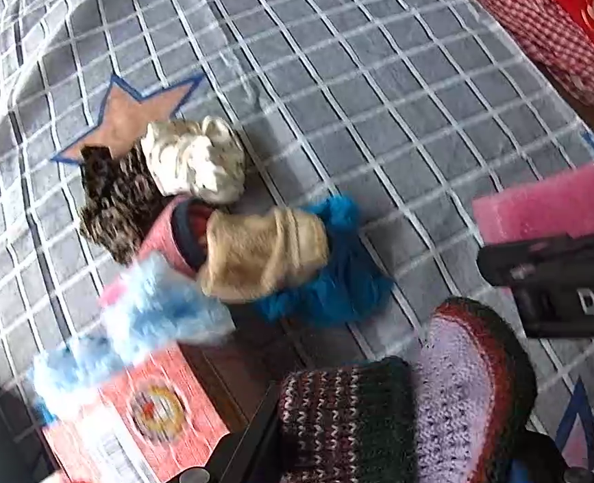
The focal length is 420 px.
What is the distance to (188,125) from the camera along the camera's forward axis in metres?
0.292

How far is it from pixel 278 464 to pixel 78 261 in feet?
0.943

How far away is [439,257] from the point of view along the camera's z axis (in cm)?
28.9

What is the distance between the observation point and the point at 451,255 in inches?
11.40

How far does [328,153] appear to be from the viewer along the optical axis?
1.043 ft

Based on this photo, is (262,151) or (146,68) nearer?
(262,151)

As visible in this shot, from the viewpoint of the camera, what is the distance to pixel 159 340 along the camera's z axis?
0.707 ft

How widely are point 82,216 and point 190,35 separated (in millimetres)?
200

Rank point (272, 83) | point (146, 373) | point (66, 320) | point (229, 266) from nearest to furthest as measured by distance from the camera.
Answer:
point (146, 373) < point (229, 266) < point (66, 320) < point (272, 83)

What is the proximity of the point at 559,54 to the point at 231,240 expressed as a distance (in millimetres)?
512

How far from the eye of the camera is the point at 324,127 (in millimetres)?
326

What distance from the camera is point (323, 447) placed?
9.2 cm

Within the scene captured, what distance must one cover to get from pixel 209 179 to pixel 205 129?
5.8 centimetres

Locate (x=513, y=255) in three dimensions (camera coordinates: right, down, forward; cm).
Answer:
(7.9, 0.4, 14.1)

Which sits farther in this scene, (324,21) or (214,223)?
(324,21)

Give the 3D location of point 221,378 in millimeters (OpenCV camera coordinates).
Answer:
(-32, 53, 161)

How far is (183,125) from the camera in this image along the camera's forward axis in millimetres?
291

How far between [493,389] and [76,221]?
341 mm

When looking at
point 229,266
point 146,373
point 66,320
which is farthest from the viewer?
point 66,320

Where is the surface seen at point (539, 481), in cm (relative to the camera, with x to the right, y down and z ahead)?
(4.6, 4.7, 6.2)

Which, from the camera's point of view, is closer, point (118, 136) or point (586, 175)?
point (586, 175)

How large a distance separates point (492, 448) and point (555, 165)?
1.007 feet

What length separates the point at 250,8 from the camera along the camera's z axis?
37.2 cm
